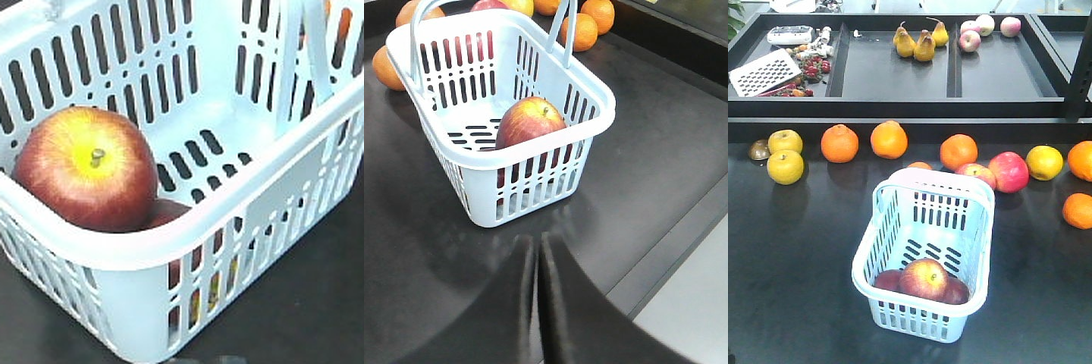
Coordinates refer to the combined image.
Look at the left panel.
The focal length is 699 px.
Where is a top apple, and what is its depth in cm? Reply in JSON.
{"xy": [85, 167], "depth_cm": 34.6}
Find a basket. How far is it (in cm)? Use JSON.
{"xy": [176, 252], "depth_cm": 30.0}
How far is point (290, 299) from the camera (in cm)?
45.1
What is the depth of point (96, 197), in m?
0.346
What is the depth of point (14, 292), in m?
0.465
